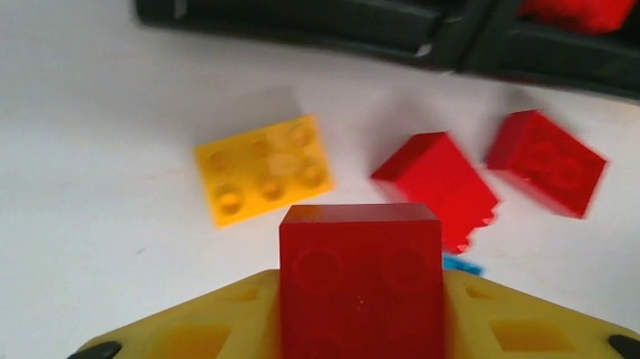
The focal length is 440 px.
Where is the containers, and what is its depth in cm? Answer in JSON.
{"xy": [290, 4], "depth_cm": 15.1}
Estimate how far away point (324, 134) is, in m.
0.192
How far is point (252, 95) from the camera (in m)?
0.185
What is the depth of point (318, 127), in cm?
19.2
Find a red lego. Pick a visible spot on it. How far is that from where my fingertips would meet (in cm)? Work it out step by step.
Where the fingertips would meet: at (362, 294), depth ≈ 9.4 cm
Red lego: at (361, 272), depth ≈ 8.0 cm
Ahead = object depth − fingertip depth = 8.0 − 9.4 = -1.4 cm
Right of the fingertips ≈ -0.1 cm
Down from the fingertips ≈ -0.9 cm
Distance = √(ahead² + right² + down²) = √((-1.4)² + (-0.1)² + (-0.9)²) = 1.7 cm
